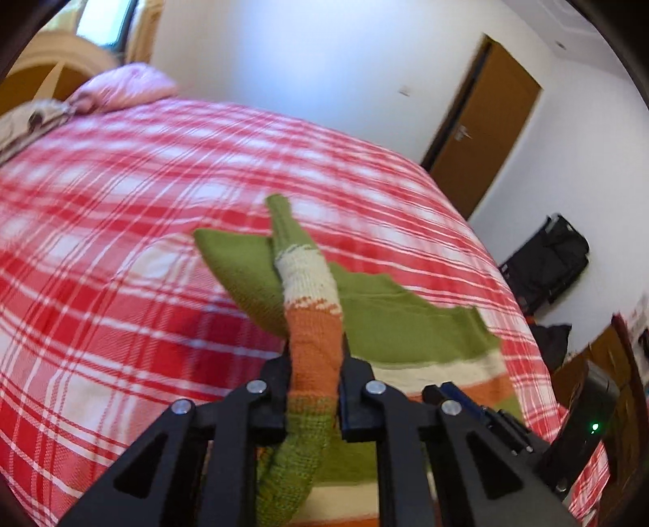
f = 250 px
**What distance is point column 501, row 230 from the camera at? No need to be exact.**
Point column 501, row 230 has a depth from the camera of 1.92 metres.

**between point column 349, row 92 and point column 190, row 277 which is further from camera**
Comparing point column 190, row 277 and point column 349, row 92, the more distant object is point column 349, row 92.

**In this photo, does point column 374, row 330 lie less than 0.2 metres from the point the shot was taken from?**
Nope.

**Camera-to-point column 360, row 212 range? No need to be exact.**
The scene depth at point column 360, row 212 is 0.45 metres.

